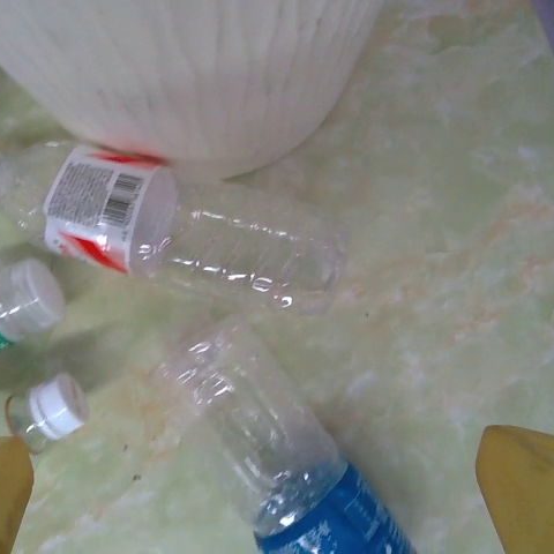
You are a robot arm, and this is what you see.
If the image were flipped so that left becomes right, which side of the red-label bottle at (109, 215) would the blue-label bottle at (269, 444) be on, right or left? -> Left.
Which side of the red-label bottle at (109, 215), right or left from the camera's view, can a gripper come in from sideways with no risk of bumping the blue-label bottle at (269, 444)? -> Left.
